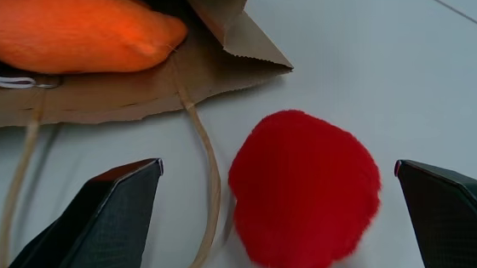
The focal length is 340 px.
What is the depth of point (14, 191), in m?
0.143
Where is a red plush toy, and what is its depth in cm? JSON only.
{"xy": [307, 191], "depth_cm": 10.9}
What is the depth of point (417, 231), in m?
0.092
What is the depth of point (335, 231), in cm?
11.1
